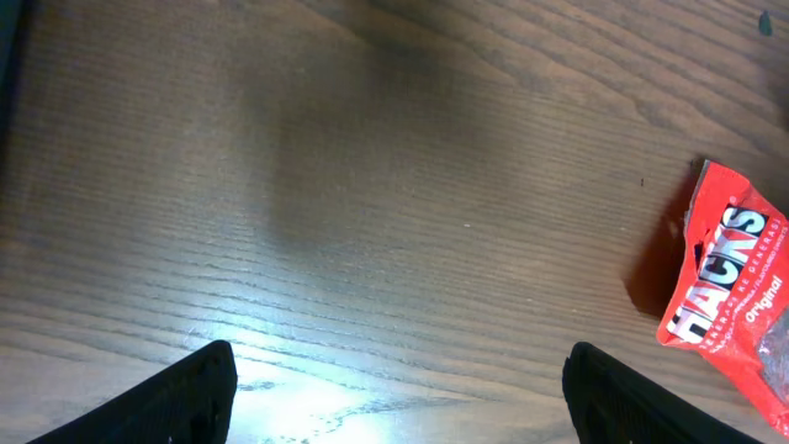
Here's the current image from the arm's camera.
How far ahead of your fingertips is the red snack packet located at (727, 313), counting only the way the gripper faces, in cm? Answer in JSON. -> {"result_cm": 10.6}
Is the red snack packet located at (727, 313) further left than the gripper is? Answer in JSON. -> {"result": false}
